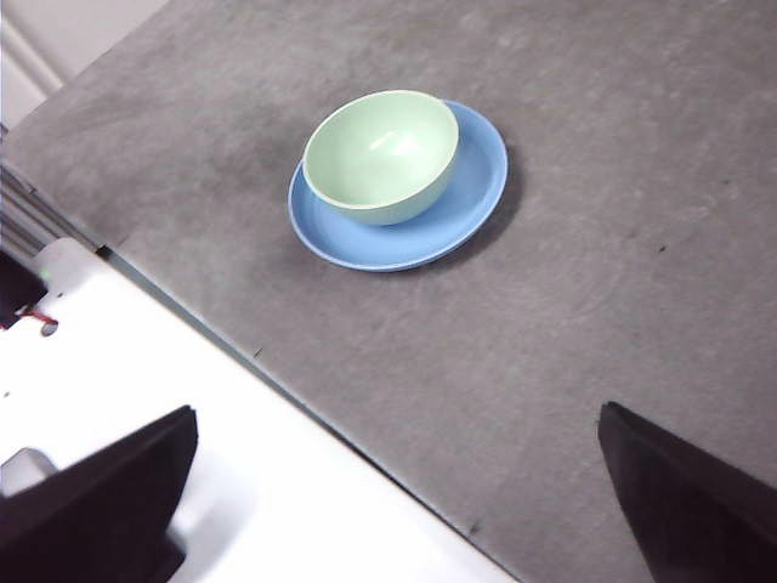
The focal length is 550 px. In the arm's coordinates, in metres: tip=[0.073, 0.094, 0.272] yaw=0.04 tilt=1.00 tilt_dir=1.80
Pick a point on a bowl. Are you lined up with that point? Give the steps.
Bowl: at (379, 157)
Spot straight below the gripper: (516, 578)
Error right in the image ≈ -0.084 m
Error up in the image ≈ 0.356 m
Image right, in the arm's axes = (cos(yaw), sin(yaw)) = (cos(0.04), sin(0.04)) = (0.999, 0.040)
Image up, in the arm's axes = (-sin(yaw), cos(yaw)) = (-0.040, 0.999)
Move = error right × image right + error up × image up = -0.084 × (0.999, 0.040) + 0.356 × (-0.040, 0.999) = (-0.098, 0.352) m
Goal = tip + move = (0.073, 0.094) + (-0.098, 0.352) = (-0.025, 0.446) m
Length of the move = √((-0.098)² + 0.352²) = 0.365 m
Lined up (within 0.02 m)? 0.365 ≥ 0.02, so no
